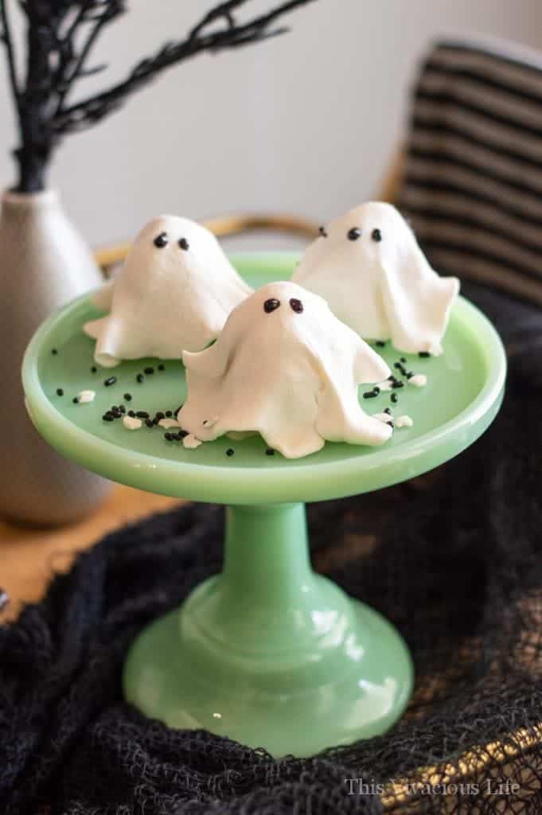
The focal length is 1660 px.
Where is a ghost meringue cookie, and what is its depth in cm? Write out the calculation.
Location: (283, 376)
Edge pixels: (188, 374), (384, 377)
Size in the image = √((384 − 188)² + (377 − 374)²) = 196 px
Actual size ≈ 8.3 cm
Distance = focal length × actual size / size in the image = 1660 × 8.3 / 196 = 70.3 cm
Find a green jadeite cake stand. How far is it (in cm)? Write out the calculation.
Location: (267, 579)
Edge pixels: (235, 258), (320, 746)
Size in the image = √((320 − 235)² + (746 − 258)²) = 495 px
Actual size ≈ 23.6 cm
Distance = focal length × actual size / size in the image = 1660 × 23.6 / 495 = 79.1 cm
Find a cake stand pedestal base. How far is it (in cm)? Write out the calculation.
Location: (271, 648)
Edge pixels: (148, 625), (410, 677)
Size in the image = √((410 − 148)² + (677 − 625)²) = 267 px
Actual size ≈ 13.0 cm
Distance = focal length × actual size / size in the image = 1660 × 13.0 / 267 = 80.8 cm
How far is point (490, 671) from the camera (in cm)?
79.2
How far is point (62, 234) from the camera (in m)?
0.852
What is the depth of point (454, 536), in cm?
89.6
